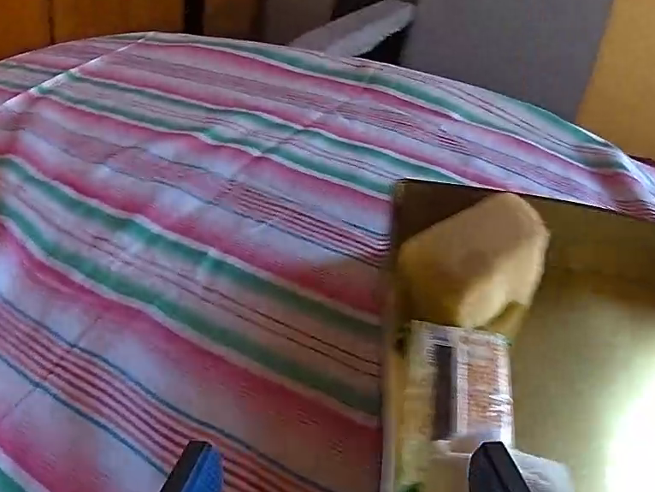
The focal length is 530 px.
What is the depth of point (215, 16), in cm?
108.4
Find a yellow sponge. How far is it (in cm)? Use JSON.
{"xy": [476, 263], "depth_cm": 26.7}
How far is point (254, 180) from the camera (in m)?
0.381
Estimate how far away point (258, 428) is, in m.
0.237
